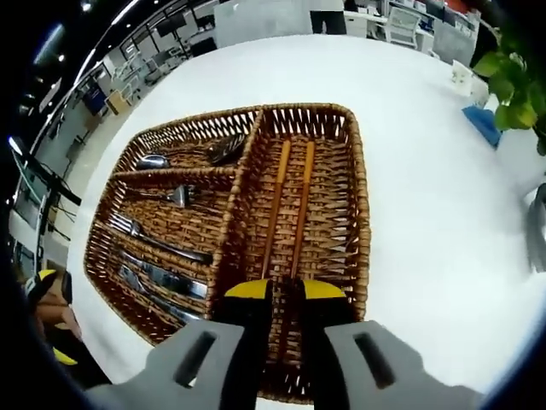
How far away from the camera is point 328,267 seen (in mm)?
141

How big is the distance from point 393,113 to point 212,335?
1.147 ft

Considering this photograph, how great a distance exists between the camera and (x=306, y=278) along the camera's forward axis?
14.0 centimetres

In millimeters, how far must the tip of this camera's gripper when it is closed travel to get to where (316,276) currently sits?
22

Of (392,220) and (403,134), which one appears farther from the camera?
(403,134)

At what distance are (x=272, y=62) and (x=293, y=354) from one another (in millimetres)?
561

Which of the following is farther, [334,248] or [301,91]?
[301,91]

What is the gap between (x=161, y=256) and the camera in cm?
12.3

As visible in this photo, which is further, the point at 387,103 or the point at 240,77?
the point at 240,77

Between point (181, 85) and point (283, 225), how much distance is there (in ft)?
1.834

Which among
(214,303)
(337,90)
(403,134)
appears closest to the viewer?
(214,303)

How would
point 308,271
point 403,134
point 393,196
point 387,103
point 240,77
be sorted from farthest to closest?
point 240,77, point 387,103, point 403,134, point 393,196, point 308,271

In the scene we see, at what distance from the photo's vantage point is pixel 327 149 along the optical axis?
0.638 ft

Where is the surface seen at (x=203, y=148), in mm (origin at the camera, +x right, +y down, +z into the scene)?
(-111, -71, 226)

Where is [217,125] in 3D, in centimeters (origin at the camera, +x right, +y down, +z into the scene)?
(-8.4, -9.5, 20.8)

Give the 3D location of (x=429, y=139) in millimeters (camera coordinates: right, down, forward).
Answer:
(233, -95, 204)

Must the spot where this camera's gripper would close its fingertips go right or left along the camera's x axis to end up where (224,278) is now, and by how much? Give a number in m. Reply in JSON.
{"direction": "left", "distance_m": 0.055}

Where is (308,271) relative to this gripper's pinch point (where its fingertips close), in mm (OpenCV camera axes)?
(10, 5, 15)

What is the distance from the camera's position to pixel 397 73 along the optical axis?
1.056ft

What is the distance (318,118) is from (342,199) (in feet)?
0.298

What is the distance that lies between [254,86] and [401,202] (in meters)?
0.334

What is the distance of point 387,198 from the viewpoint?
17.2 cm

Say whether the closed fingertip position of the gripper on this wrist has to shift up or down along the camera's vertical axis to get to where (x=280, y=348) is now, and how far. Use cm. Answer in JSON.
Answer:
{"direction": "down", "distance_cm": 7.0}

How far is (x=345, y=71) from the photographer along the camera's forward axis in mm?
329

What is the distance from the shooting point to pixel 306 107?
17.0 centimetres

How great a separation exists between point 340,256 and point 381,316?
0.074m

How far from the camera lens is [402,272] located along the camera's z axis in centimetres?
13.4
